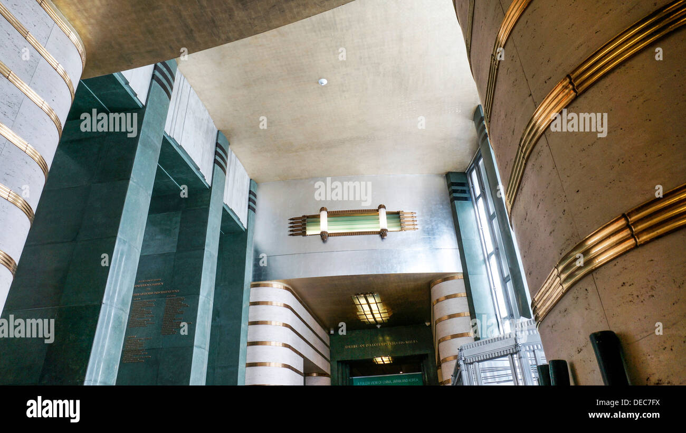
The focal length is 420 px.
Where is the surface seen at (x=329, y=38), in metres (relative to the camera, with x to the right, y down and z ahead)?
(-0.26, -3.45, 8.04)

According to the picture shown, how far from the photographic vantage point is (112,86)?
631 cm

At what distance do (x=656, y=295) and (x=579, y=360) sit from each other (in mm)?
617

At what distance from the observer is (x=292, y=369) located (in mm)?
10883

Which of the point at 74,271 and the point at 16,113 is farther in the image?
the point at 74,271

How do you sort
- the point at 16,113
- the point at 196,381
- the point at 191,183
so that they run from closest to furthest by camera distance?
the point at 16,113, the point at 196,381, the point at 191,183

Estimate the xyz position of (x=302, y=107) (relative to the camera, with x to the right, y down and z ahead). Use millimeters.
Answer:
(-947, -2512, 9617)

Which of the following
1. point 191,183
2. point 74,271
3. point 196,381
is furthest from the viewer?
point 191,183

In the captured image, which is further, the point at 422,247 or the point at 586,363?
the point at 422,247

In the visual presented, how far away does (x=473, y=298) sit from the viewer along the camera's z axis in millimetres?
10609

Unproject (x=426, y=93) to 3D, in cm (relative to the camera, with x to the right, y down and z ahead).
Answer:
(190, -280, 943)

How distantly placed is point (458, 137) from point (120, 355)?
8.95 meters

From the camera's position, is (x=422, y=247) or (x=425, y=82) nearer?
(x=425, y=82)

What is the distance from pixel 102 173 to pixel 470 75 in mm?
7343

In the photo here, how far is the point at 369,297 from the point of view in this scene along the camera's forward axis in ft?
40.1

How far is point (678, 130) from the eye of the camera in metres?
1.77

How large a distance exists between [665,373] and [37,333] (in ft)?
21.0

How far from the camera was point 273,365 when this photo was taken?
1024cm

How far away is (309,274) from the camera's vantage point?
10883 millimetres

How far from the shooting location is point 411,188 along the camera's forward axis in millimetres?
12172

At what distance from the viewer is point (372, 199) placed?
11.9 m

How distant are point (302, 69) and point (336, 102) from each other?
1189 millimetres

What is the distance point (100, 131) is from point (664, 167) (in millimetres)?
7365
